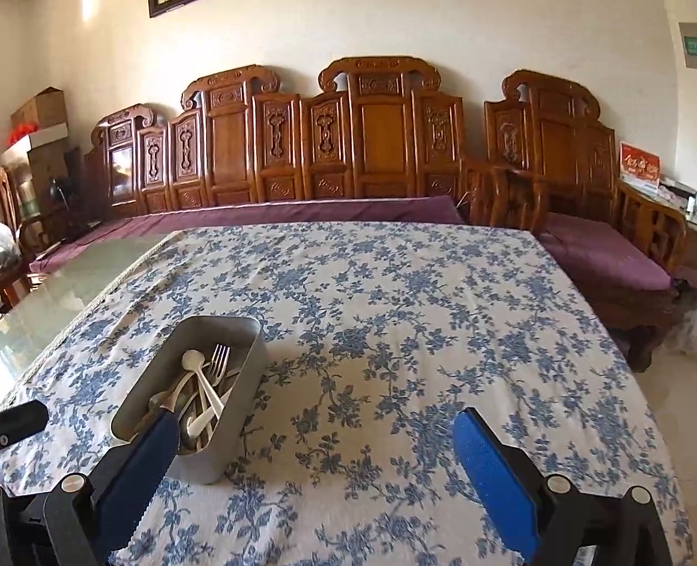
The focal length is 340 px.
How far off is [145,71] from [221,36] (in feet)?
1.61

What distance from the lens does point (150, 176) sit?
5.062 ft

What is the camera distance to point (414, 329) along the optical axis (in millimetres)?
471

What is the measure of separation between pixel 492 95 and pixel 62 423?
5.770 feet

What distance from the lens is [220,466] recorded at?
10.60 inches

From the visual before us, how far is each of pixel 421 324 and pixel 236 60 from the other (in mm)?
1550

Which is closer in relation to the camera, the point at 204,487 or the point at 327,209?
the point at 204,487

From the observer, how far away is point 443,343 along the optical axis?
444mm

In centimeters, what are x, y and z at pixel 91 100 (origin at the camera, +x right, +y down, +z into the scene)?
(-151.9, -119.6, 141.2)

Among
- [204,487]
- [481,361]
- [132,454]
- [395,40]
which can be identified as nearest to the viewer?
[132,454]

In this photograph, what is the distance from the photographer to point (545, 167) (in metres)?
1.28

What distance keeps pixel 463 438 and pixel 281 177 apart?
1.50 metres

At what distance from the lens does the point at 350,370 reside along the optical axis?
0.41 metres

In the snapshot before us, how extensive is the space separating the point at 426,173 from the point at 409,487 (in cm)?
132.3

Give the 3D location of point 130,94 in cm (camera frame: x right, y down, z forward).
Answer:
(-118.0, -111.5, 140.3)

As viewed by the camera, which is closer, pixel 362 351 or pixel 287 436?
pixel 287 436

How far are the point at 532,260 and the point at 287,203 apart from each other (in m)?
1.05

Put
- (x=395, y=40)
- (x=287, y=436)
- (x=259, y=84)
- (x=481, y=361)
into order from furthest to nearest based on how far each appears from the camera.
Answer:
(x=259, y=84) > (x=395, y=40) > (x=481, y=361) > (x=287, y=436)

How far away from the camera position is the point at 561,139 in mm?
1225

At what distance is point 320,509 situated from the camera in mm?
249

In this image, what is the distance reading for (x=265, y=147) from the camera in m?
1.44

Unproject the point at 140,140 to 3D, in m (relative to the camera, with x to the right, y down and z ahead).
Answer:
(-1.107, -0.824, 1.490)

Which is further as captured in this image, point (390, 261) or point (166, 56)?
point (166, 56)
